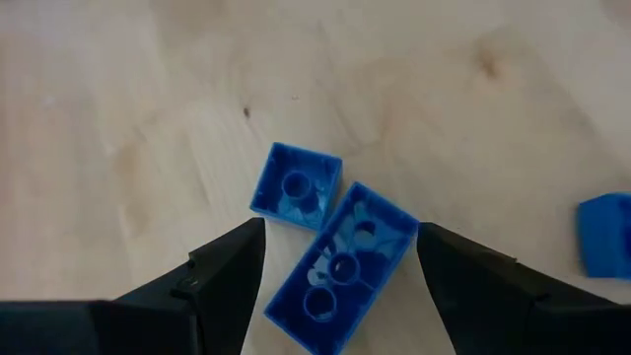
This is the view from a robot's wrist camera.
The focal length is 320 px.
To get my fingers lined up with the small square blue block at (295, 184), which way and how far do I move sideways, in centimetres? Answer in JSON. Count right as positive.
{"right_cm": -2.0}

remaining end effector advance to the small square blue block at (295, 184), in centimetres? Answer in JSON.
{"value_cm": 3.2}

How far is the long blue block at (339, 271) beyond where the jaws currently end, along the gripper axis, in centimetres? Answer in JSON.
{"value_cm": 1.0}

